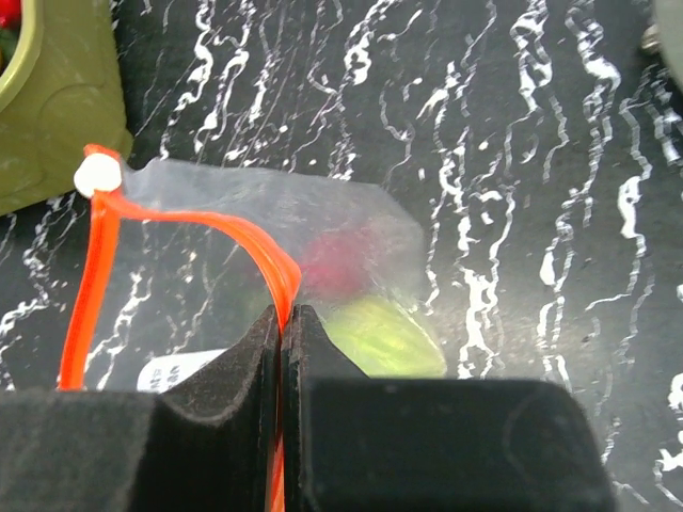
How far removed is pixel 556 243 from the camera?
0.392 metres

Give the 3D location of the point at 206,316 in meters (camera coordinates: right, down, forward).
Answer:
(-0.126, 0.056, 0.422)

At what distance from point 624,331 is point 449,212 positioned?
0.533 feet

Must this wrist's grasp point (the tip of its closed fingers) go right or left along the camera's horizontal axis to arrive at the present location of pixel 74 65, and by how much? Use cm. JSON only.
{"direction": "left", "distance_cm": 20.7}

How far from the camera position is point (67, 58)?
1.197 feet

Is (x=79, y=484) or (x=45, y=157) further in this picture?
(x=45, y=157)

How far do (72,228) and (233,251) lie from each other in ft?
0.609

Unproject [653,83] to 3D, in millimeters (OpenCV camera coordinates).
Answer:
(266, -147, 412)

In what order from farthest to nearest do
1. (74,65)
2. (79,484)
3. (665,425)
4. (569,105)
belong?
(569,105) → (74,65) → (665,425) → (79,484)

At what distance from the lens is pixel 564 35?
435 mm

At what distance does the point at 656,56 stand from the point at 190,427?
508mm

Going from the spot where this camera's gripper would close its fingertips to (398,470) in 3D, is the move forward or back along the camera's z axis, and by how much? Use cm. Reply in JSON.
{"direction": "back", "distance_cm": 11.6}

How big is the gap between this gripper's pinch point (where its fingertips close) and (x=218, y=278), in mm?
298

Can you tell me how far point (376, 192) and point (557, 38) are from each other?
0.713ft

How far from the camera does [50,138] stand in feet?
1.218

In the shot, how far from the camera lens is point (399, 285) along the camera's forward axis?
1.314ft

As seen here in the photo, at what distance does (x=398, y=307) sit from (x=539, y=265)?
12.0cm

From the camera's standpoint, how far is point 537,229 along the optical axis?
397 millimetres

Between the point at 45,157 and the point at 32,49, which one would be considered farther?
the point at 45,157

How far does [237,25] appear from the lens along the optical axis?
1.627ft

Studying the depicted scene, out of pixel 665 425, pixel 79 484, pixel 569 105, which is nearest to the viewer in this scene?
pixel 79 484

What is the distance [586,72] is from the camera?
0.423 m

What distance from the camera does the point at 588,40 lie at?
1.411 feet

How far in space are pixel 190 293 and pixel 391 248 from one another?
0.192 metres

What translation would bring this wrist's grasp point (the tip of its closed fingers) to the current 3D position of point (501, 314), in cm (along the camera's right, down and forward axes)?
(14.8, 2.9, 23.7)

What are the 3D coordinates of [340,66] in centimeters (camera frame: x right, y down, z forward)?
(-0.1, -18.9, 46.4)

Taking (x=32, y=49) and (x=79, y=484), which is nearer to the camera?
(x=79, y=484)
